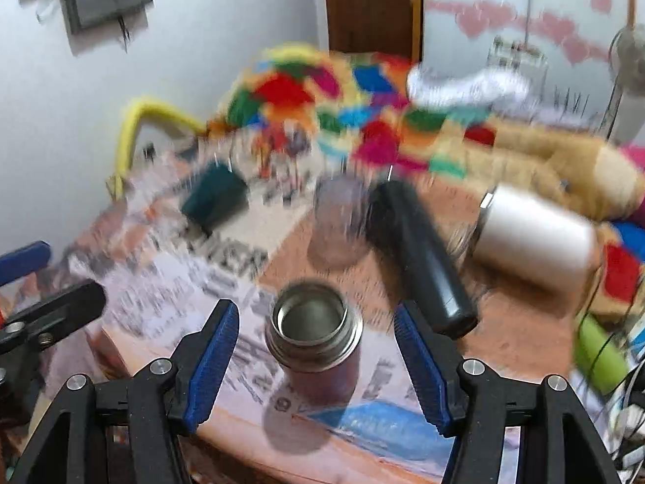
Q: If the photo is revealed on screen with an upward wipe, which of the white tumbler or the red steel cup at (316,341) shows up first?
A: The red steel cup
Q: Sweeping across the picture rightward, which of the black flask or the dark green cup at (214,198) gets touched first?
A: The dark green cup
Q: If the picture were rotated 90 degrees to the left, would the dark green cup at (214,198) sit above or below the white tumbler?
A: Below
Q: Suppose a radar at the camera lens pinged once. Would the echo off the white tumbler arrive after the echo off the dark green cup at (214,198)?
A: No
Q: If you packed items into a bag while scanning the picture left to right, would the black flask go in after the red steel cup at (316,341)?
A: Yes
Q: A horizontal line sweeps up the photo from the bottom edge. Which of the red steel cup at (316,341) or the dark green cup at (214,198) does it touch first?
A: The red steel cup
